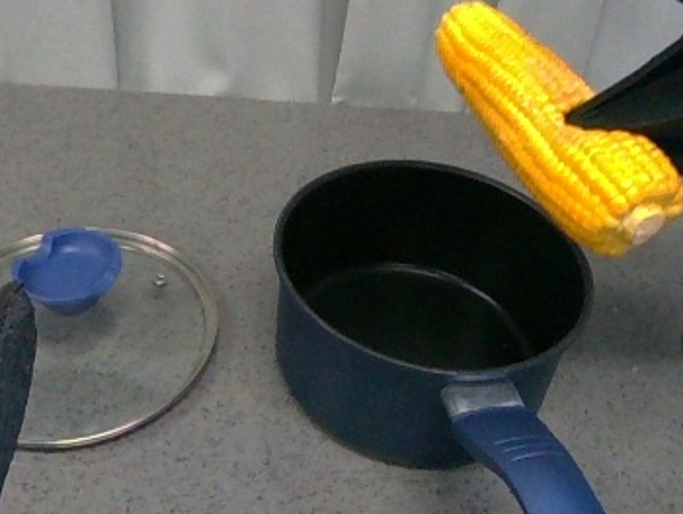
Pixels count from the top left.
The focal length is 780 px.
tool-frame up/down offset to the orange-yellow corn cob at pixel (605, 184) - 8.3cm down
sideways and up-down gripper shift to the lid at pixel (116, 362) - 10.5cm to the left and 25.2cm down
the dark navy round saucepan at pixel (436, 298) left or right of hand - Right
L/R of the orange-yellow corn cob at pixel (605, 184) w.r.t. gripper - Right
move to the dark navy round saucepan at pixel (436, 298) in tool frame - 9.0cm to the right, 25.3cm down and 31.5cm forward
